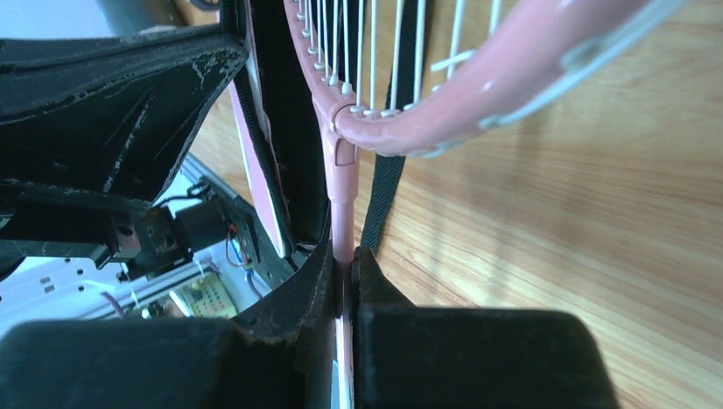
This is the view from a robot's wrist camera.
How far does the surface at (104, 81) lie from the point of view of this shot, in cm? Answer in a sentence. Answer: The depth is 12.8 cm.
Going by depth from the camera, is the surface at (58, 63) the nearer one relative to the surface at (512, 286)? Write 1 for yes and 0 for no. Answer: 1
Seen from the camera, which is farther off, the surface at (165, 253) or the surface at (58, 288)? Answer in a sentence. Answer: The surface at (165, 253) is more distant.
